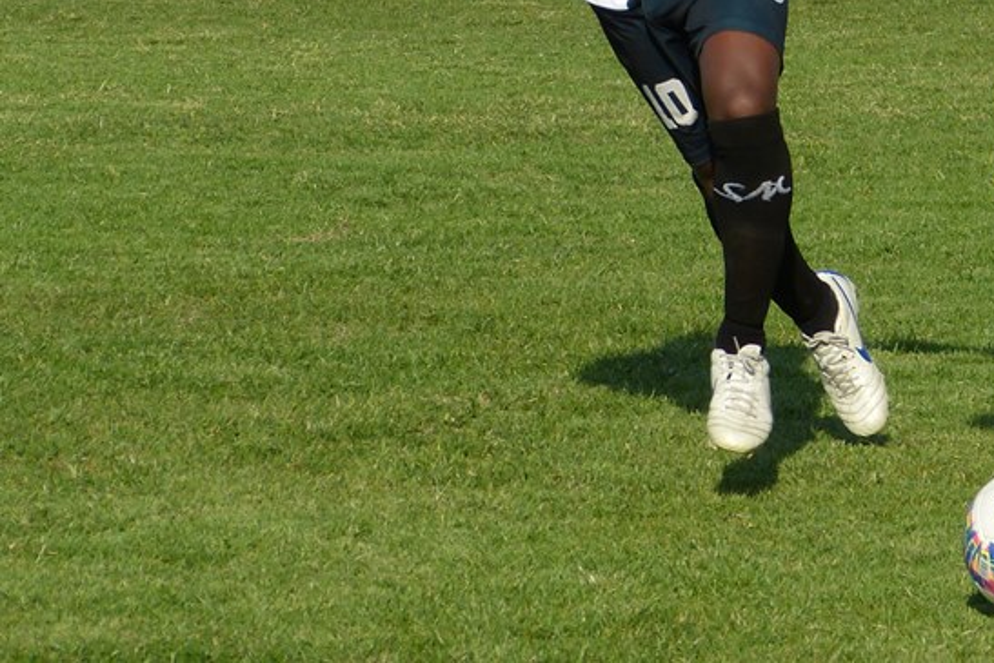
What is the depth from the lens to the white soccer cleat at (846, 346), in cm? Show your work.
Opposite edges: (819, 271), (871, 437)
Physical size parallel to the image plane ≈ 29.9 cm
Size in the image = √((871 - 819)² + (437 - 271)²) = 174 px
Focal length ≈ 7970 px
Distance from the camera = focal length · physical size / size in the image = 7970 · 29.9 / 174 = 1369.6 cm
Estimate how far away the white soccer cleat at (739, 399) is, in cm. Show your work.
Opposite edges: (746, 345), (745, 454)
Physical size parallel to the image plane ≈ 17.7 cm
Size in the image = √((746 - 745)² + (454 - 345)²) = 109 px
Distance from the camera = focal length · physical size / size in the image = 7970 · 17.7 / 109 = 1294.2 cm
